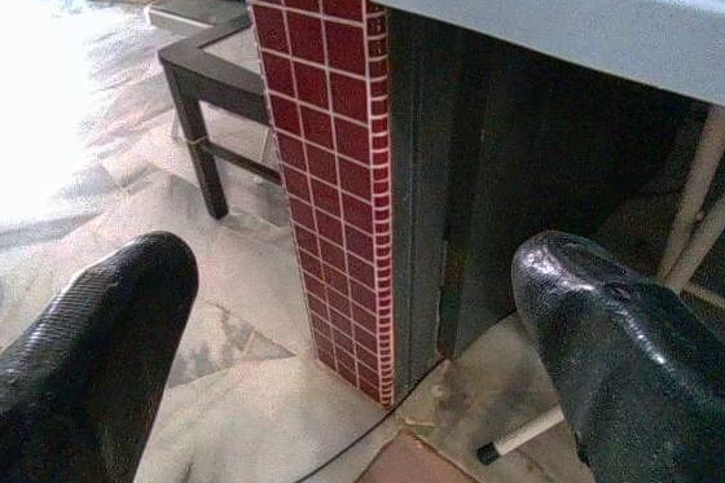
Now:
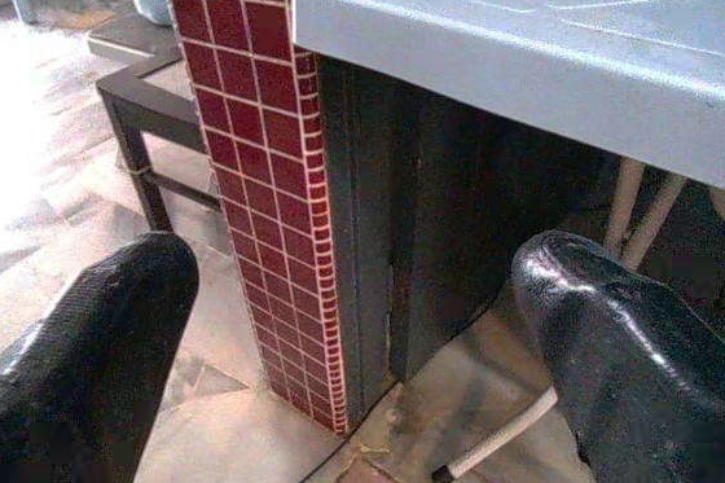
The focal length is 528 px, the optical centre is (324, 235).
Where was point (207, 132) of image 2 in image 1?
[271, 97]
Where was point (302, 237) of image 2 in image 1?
[361, 204]
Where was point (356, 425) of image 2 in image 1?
[402, 398]
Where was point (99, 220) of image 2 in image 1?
[155, 189]
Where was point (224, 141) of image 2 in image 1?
[288, 106]
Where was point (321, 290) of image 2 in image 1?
[377, 258]
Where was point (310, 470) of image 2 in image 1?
[353, 439]
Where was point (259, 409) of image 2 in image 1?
[305, 377]
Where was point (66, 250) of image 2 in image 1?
[123, 217]
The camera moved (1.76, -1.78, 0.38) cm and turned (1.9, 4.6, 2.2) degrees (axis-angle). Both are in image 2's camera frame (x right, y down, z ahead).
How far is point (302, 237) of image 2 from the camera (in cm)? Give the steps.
In image 1: (361, 204)
Lens distortion: small
Corrected for the turn = (361, 204) rotated by (-1.9, -4.6, -2.2) degrees = (318, 221)
Shift in x = 318 - 302 = 16 px
Pixels from centre = 318 - 324 = -6 px
Depth = (focal length · move right - pixels from centre · move ahead) / shift = (528 · 1.76 - (-6) · 0.38) / 16 = (929.28 - (-2.28)) / 16 = 931.56 / 16 = 58.2 cm
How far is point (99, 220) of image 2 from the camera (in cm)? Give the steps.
In image 1: (155, 189)
Lens distortion: small
Corrected for the turn = (155, 189) rotated by (-1.9, -4.6, -2.2) degrees = (106, 213)
Shift in x = 106 - 99 = 7 px, too small to triangulate
Estimated depth ≈ 131.4 cm
